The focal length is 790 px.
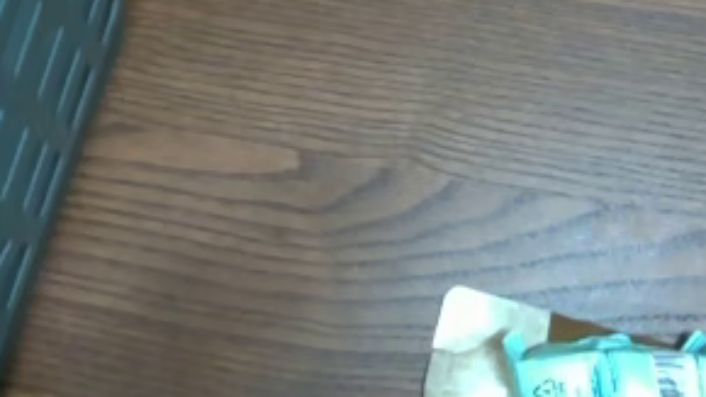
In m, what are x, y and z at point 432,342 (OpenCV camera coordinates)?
(0.032, 0.059, 0.333)

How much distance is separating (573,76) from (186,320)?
7.85 inches

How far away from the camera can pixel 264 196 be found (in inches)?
13.62

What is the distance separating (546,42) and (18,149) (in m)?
0.226

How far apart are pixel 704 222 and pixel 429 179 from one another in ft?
0.382

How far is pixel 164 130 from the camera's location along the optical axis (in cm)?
35.3

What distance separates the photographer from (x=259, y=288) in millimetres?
339

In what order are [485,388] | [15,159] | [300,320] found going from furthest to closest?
[300,320] > [485,388] > [15,159]

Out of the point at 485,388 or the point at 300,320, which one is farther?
the point at 300,320

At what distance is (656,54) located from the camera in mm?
352

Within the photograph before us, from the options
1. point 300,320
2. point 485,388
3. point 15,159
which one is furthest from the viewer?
point 300,320

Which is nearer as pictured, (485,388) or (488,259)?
(485,388)

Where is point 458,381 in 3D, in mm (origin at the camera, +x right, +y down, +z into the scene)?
(42, 72, 319)

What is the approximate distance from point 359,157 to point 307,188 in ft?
0.086

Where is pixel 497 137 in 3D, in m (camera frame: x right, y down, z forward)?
(0.063, -0.027, 0.347)

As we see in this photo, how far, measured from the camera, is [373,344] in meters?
0.333

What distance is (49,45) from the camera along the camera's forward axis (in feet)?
0.925

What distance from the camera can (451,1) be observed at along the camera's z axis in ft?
1.179

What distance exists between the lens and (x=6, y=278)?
30.4cm

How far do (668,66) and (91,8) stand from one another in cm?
24.7

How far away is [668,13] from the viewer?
35.5 centimetres

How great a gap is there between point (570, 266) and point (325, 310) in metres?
0.105
